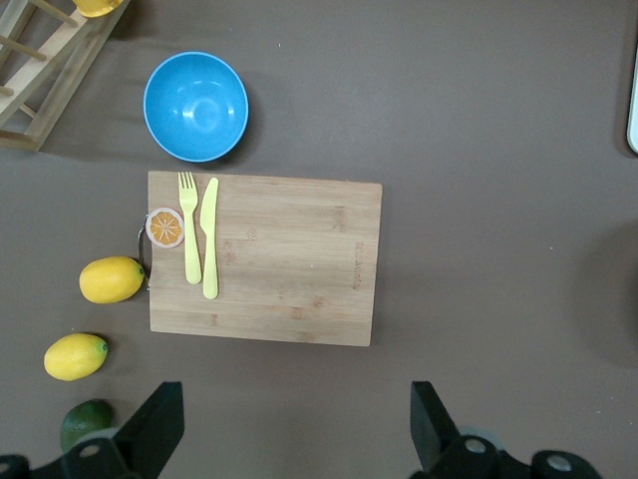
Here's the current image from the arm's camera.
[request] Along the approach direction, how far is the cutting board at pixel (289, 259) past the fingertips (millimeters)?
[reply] 389 mm.
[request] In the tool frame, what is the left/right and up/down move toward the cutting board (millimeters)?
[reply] Left: 37 mm, up: 5 mm.
